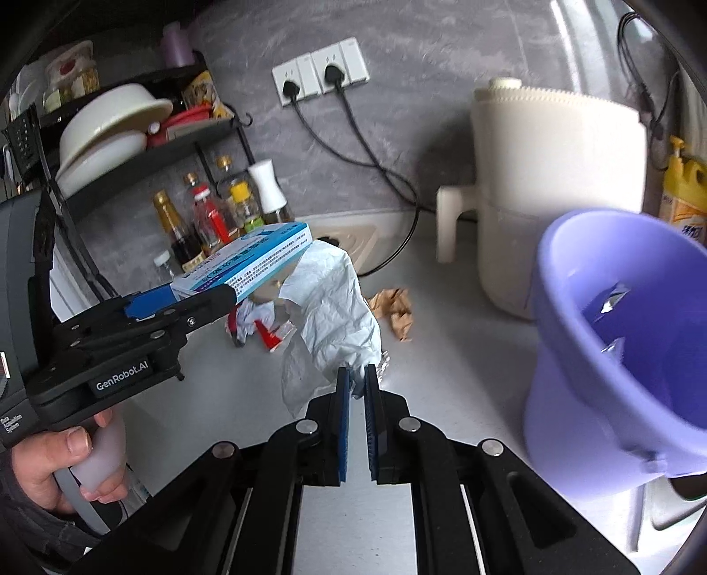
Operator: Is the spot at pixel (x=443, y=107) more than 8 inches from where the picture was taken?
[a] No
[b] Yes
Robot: [b]
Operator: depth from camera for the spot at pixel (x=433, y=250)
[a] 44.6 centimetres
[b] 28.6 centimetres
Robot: [a]
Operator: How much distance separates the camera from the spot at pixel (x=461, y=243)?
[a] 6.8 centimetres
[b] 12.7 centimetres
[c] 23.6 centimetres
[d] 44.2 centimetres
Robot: [d]
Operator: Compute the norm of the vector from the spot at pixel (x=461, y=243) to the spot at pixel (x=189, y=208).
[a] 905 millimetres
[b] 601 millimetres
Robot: [b]
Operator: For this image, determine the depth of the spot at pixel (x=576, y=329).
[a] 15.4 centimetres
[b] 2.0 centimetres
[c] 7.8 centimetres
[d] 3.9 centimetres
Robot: [c]
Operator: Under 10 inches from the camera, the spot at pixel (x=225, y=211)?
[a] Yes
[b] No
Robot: [b]
